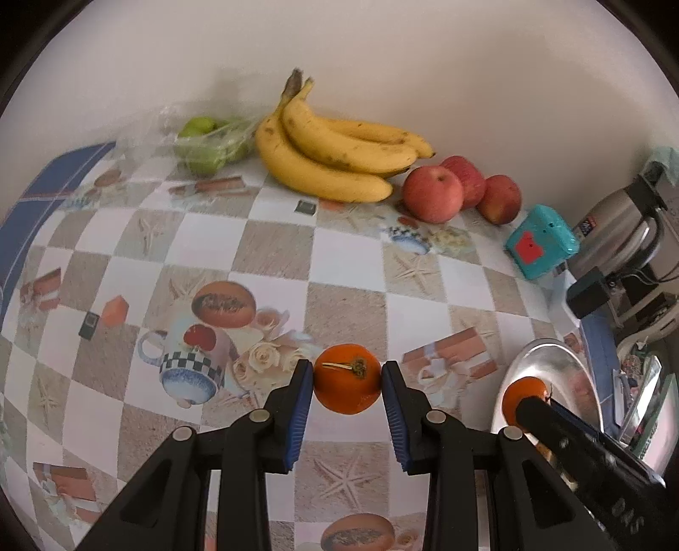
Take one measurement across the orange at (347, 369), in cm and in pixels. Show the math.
Physical size ≈ 3.6 cm
Endpoints: (347, 343), (347, 414)
Size in pixels = 414 - 343 = 71 px
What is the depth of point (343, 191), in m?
0.257
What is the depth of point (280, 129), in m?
0.238
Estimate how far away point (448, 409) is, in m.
0.186
